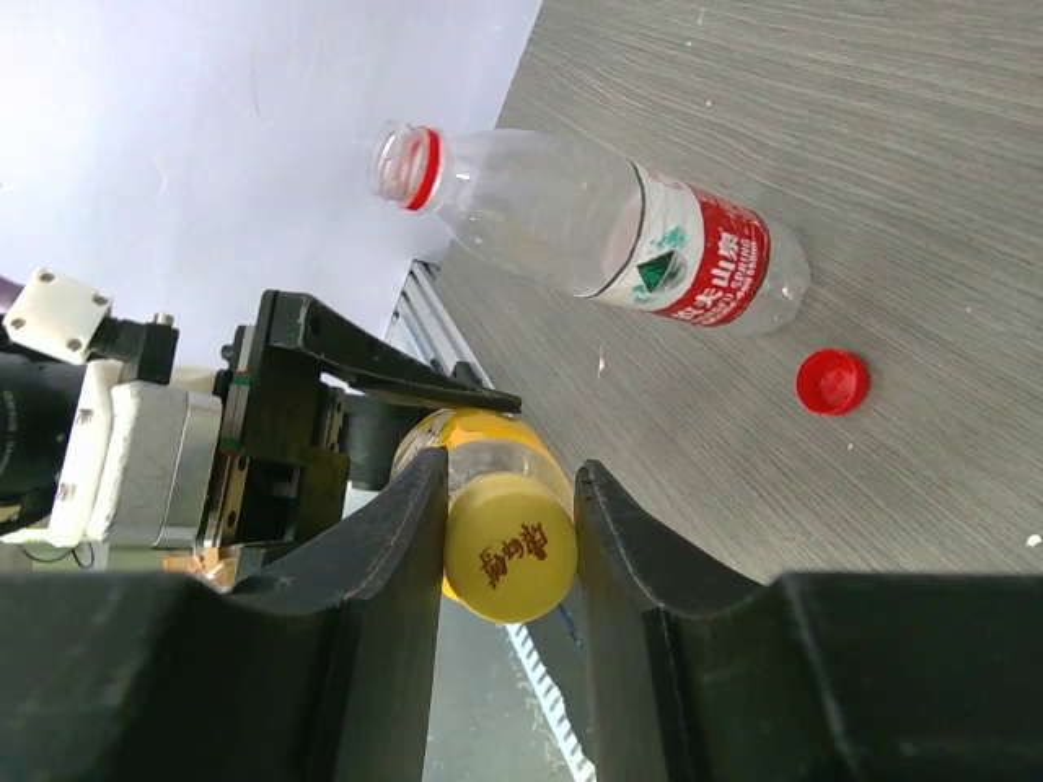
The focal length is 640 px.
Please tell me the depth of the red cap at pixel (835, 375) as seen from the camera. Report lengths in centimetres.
31.1 cm
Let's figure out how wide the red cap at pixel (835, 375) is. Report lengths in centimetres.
3.2 cm
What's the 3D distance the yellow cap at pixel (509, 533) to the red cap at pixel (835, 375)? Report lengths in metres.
0.235 m
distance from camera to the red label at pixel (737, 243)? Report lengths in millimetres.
290 mm
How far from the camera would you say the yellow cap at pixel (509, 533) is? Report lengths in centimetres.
14.0 cm
